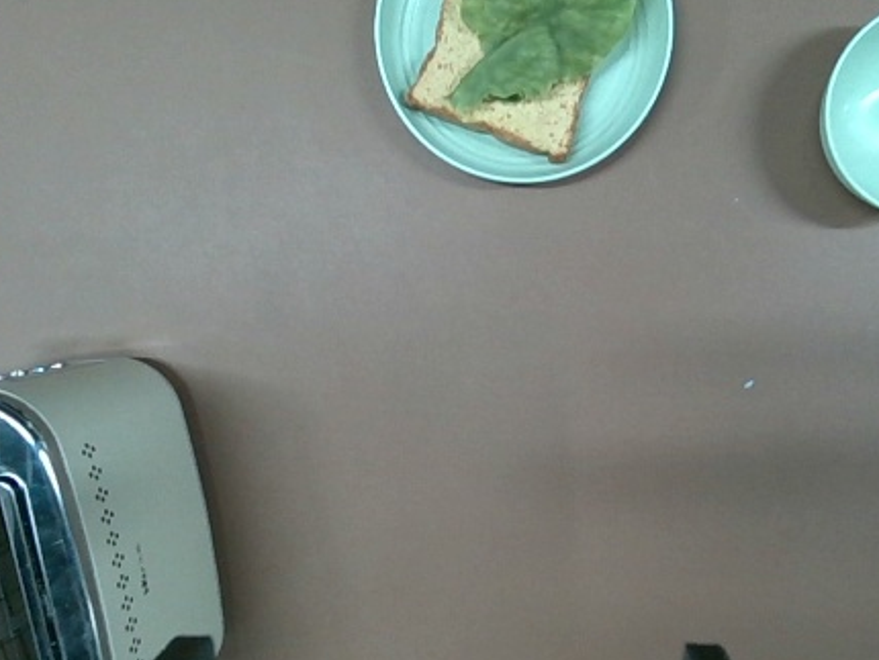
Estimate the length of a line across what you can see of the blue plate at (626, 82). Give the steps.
Real size: about 20.0 cm
Edge pixels: (375, 35), (673, 35)
Apparent size = 673 - 375 = 298 px
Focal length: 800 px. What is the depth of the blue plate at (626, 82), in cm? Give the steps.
Depth = focal length * real size / apparent size = 800 * 20.0 / 298 = 53.7 cm
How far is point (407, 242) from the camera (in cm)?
56.8
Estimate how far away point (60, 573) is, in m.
0.421
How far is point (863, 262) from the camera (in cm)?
56.1
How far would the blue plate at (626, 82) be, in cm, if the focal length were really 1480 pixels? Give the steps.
Depth = focal length * real size / apparent size = 1480 * 20.0 / 298 = 99.3 cm
